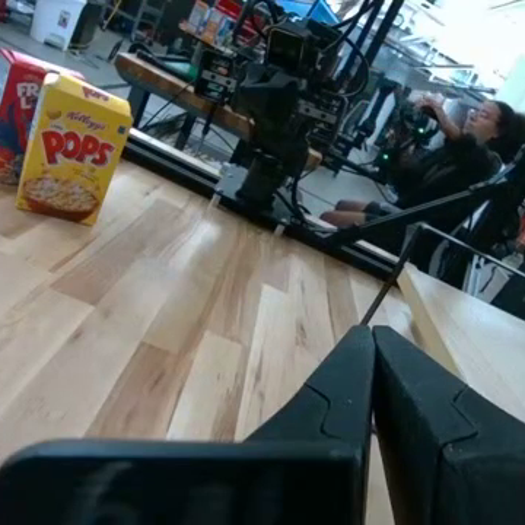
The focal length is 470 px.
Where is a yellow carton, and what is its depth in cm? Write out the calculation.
Pixel: (82, 123)
Endpoints: (58, 216), (91, 86)
Apparent size = sqrt((91 - 58)^2 + (216 - 86)^2) = 134 px
Real size ≈ 13.2 cm
Depth = focal length * real size / apparent size = 470 * 13.2 / 134 = 46.3 cm
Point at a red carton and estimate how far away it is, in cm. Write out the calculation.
Pixel: (19, 72)
Endpoints: (1, 183), (42, 61)
Apparent size = sqrt((42 - 1)^2 + (183 - 61)^2) = 129 px
Real size ≈ 12.8 cm
Depth = focal length * real size / apparent size = 470 * 12.8 / 129 = 46.6 cm
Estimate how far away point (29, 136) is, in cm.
43.3
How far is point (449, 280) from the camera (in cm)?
80.0
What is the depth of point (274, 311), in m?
0.53
